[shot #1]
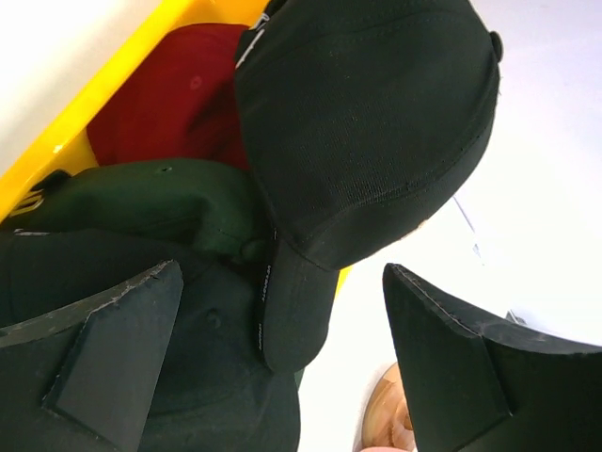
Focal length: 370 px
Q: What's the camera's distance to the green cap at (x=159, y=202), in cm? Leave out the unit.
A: 16.5
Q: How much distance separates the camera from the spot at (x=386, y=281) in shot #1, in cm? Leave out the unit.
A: 14.9
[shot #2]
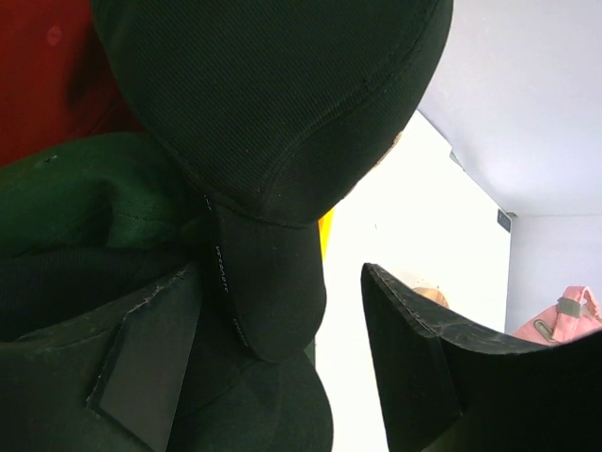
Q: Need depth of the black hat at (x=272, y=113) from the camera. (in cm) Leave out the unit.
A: 10.9
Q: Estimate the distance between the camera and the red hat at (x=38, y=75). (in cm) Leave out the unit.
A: 14.8
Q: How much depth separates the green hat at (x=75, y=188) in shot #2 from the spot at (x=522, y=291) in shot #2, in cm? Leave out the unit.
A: 77.1
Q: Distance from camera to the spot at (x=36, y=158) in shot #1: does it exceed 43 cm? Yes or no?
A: No
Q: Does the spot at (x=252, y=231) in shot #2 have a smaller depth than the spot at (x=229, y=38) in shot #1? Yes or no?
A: Yes
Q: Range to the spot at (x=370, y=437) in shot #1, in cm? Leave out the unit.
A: 49.6
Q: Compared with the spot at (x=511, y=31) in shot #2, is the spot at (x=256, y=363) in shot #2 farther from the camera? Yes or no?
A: No
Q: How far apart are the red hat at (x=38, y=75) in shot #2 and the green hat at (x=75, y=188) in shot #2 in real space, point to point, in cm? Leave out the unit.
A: 6.8
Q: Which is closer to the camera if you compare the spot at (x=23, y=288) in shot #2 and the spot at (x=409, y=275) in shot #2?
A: spot at (x=23, y=288) in shot #2
